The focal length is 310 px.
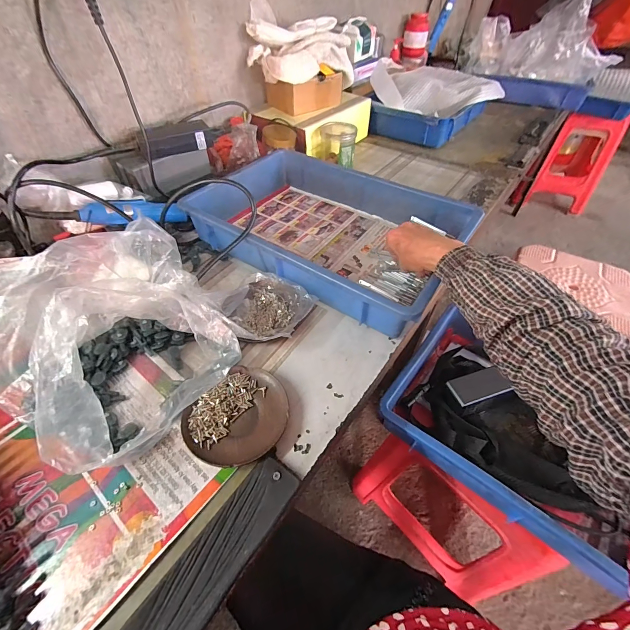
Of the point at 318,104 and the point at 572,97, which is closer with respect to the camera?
the point at 318,104

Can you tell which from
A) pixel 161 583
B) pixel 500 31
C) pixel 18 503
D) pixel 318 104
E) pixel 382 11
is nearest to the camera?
pixel 161 583

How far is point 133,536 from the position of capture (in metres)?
0.290

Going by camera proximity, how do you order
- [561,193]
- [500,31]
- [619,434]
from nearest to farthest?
1. [619,434]
2. [500,31]
3. [561,193]

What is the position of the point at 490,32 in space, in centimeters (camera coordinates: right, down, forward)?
(66.5, -106.9, 119.1)

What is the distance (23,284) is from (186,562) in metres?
0.342

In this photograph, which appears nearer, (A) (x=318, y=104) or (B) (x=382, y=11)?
(A) (x=318, y=104)

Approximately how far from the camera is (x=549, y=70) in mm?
1147

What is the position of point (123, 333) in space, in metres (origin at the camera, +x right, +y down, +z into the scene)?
(-0.256, 0.025, 0.421)

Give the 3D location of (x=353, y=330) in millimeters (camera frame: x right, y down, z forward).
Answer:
(56, 22, 453)

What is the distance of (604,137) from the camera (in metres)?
1.657

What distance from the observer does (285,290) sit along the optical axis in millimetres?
478

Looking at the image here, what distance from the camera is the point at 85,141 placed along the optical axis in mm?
553

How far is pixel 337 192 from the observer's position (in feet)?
2.182

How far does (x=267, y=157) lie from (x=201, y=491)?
0.604 metres

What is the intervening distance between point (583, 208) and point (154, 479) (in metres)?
2.638

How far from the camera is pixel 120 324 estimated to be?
42.7 centimetres

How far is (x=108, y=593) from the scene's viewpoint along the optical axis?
0.861 feet

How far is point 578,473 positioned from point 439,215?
440mm

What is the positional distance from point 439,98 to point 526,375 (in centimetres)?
92.3

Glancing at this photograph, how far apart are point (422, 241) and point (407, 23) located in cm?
122.4

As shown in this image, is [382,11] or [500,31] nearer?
[382,11]

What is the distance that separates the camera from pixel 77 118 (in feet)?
1.736
